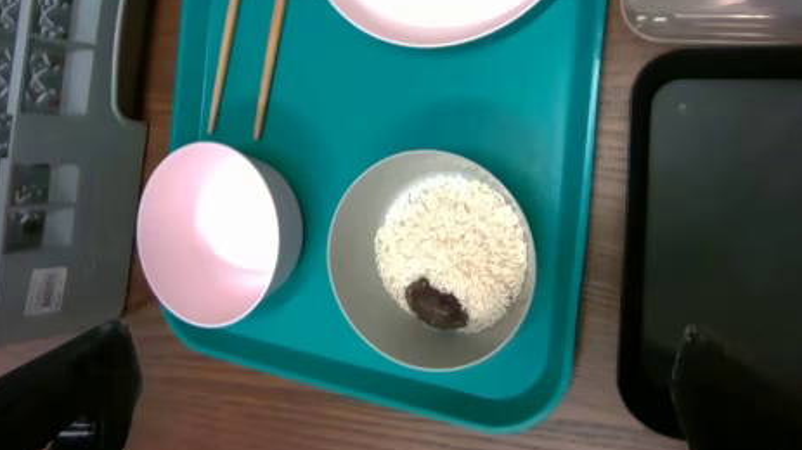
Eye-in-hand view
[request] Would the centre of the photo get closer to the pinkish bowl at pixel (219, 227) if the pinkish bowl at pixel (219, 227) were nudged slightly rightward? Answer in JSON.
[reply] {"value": "yes"}
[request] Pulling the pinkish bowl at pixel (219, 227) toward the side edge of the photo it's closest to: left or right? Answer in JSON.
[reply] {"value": "left"}
